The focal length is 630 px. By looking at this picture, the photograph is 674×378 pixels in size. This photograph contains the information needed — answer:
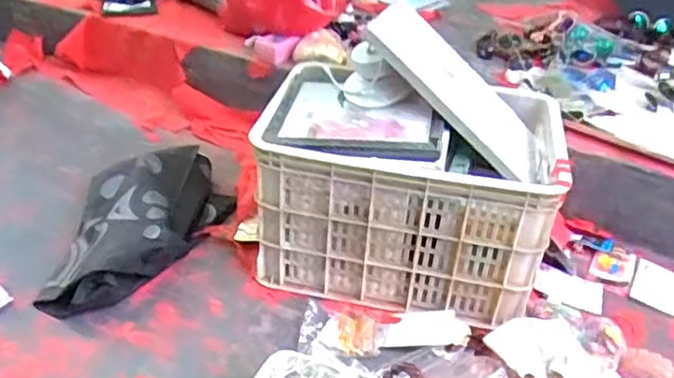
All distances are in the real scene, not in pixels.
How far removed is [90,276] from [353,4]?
126.4 cm

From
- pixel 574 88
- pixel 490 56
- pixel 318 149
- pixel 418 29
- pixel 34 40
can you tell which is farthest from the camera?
pixel 34 40

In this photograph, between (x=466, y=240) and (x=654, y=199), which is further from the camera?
(x=654, y=199)

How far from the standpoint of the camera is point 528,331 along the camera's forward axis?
102.2cm

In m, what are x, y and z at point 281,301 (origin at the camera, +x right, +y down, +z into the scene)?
(-0.101, 0.204, 1.148)

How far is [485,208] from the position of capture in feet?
3.352

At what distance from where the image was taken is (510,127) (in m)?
1.210

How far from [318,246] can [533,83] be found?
775 millimetres

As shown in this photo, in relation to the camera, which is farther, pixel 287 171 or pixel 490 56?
pixel 490 56

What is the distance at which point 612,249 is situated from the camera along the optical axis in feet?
4.256

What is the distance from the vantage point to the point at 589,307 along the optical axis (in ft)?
3.844

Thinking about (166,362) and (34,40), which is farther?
(34,40)

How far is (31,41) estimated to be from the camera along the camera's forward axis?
1970 mm

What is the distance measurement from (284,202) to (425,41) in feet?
1.238

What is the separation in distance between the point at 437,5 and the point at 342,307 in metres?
1.302

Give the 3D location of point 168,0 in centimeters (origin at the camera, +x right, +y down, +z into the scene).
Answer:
(-52.2, -58.2, 195.8)

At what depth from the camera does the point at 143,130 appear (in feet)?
5.531

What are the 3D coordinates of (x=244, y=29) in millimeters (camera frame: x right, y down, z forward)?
(-258, -446, 1773)

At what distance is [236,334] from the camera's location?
1.074m

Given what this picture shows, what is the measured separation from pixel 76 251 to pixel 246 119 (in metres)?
0.634

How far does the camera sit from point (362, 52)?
1.109 m

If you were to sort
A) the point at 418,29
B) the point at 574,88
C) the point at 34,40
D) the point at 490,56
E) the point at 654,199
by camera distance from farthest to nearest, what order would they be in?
the point at 34,40 → the point at 490,56 → the point at 574,88 → the point at 654,199 → the point at 418,29

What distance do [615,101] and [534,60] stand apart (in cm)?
25.0
